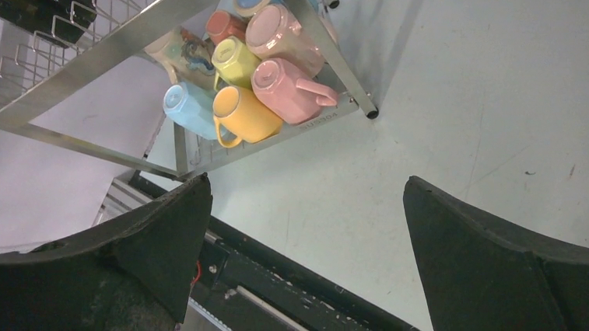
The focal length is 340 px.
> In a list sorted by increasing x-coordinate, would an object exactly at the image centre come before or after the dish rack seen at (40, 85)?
after
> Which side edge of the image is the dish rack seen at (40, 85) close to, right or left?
left
